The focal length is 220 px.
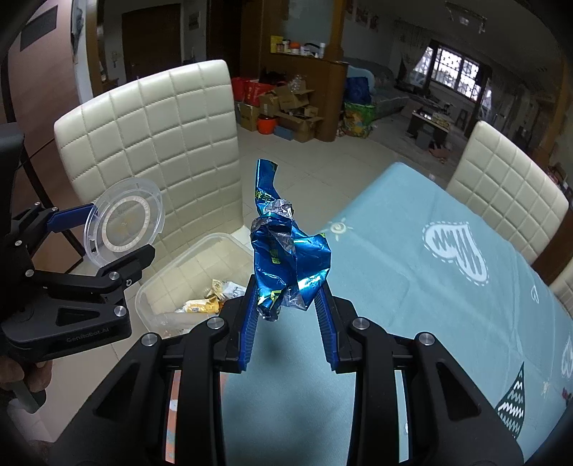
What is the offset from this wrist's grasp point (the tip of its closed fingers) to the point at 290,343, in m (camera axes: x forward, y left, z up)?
(0.078, -0.003, -0.081)

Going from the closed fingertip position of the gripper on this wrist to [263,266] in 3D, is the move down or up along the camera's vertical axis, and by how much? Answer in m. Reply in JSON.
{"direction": "up", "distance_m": 0.018}

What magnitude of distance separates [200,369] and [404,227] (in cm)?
36.0

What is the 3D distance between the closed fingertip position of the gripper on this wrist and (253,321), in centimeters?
4.2

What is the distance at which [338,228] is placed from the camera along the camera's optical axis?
31.9 centimetres

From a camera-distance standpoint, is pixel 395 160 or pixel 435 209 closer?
pixel 435 209

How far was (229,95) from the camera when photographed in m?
0.407

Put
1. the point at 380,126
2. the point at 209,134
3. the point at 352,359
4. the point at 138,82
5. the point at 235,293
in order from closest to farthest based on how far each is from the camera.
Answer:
the point at 352,359
the point at 138,82
the point at 209,134
the point at 235,293
the point at 380,126

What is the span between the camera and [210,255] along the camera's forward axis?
50.0 centimetres

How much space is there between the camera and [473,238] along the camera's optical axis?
33.0 cm

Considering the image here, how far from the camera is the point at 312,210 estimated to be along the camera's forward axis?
1462mm

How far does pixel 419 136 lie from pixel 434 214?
2.834m

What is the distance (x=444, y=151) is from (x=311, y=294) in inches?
132.12

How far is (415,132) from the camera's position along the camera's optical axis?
2.537m

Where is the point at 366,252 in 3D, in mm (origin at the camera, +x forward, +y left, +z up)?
(292, -113, -31)

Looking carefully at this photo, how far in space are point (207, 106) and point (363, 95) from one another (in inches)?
95.63

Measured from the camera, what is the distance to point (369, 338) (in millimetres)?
65

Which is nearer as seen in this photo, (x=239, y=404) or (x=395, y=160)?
(x=239, y=404)

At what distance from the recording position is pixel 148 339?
2.39 inches

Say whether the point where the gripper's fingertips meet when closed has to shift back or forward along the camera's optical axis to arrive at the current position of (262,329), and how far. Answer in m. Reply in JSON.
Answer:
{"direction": "forward", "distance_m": 0.088}

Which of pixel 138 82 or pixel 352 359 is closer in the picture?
pixel 352 359

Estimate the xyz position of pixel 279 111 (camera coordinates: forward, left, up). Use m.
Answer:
(2.019, 0.061, 1.205)

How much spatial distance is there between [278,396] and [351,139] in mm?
2546

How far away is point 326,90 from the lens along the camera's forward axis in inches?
70.18

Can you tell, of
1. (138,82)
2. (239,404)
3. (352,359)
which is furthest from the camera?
(138,82)

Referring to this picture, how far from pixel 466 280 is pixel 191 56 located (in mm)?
4240

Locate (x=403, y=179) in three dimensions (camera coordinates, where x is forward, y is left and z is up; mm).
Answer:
(431, -261, 113)
